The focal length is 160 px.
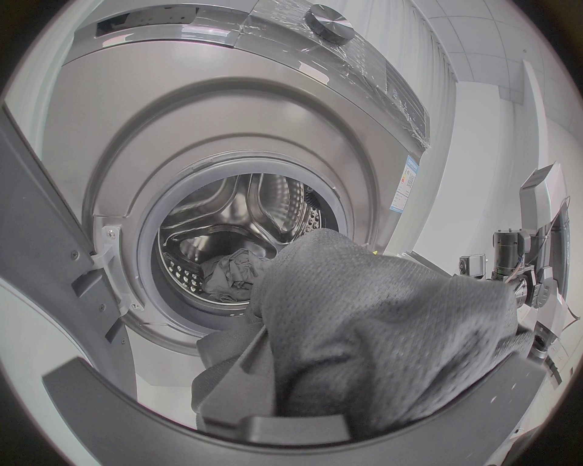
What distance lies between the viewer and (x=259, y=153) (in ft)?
0.482

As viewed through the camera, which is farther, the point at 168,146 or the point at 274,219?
the point at 274,219

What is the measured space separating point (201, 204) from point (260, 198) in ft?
0.547

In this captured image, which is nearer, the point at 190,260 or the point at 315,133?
the point at 315,133

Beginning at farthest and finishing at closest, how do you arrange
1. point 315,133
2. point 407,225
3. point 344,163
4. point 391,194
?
1. point 407,225
2. point 391,194
3. point 344,163
4. point 315,133

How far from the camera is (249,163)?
5.68 inches

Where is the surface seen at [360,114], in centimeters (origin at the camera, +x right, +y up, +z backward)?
(8.7, 14.8, -15.8)

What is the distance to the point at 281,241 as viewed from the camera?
561 mm

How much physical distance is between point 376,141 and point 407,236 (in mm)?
2007

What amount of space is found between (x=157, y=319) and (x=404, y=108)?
50.6cm

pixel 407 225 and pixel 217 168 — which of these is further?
pixel 407 225

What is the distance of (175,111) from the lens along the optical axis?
0.316 ft

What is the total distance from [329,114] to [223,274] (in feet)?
1.278

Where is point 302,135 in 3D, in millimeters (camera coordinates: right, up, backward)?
(13, 107, -156)

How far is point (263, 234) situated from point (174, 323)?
0.367 meters

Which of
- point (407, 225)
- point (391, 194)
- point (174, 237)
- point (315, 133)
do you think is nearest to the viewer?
point (315, 133)

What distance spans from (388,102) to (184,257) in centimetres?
60.7

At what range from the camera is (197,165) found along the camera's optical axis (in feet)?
0.409

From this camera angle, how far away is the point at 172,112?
9.6 centimetres

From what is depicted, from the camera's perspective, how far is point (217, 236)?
17.81 inches

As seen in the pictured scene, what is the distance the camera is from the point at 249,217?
1.538 ft

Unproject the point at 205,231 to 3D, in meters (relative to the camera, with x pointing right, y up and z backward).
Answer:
(-0.252, 0.001, -0.433)

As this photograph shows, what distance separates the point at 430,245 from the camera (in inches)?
70.23
